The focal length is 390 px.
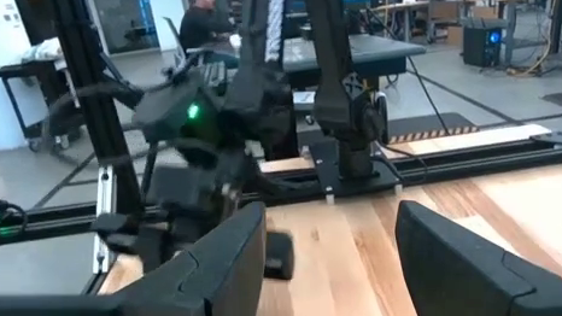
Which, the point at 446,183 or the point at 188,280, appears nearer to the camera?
the point at 188,280

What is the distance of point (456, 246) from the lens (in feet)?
0.246

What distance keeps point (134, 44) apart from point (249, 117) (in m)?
4.773

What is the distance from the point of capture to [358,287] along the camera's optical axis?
42.6 centimetres

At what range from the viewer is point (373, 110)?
0.565 m

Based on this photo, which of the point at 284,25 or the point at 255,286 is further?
the point at 284,25

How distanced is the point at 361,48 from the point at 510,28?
4143mm

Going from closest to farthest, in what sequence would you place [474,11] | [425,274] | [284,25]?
[425,274] < [284,25] < [474,11]

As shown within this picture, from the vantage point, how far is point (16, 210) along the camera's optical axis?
2.195ft

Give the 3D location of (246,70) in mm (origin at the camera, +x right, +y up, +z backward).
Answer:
(-37, 95, -423)

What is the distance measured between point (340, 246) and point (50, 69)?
3.675 metres

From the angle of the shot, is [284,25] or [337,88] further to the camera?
[337,88]

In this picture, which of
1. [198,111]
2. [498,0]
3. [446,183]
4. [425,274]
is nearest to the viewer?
[425,274]

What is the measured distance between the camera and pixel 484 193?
56.1 cm

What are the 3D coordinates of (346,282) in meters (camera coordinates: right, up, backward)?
(0.074, -0.140, -0.436)

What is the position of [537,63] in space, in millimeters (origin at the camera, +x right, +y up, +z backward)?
(2725, 1007, -3994)

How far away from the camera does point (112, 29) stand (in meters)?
4.574

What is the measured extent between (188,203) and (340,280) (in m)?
0.212

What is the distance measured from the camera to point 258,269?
3.69 inches

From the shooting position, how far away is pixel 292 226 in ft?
1.828

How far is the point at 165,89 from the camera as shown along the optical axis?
36.9 centimetres

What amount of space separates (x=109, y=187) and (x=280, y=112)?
0.294m

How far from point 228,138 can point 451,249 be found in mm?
346
